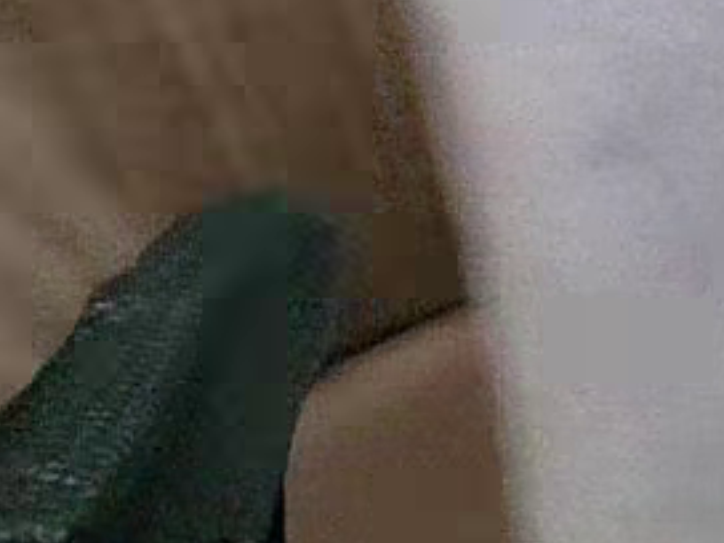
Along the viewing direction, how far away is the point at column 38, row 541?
0.064m
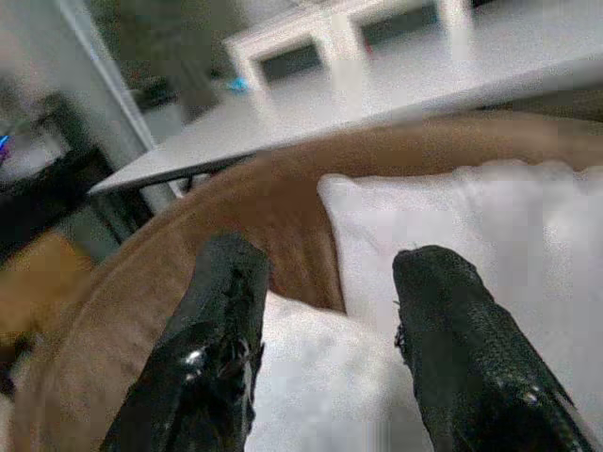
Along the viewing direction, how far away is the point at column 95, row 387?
0.494m
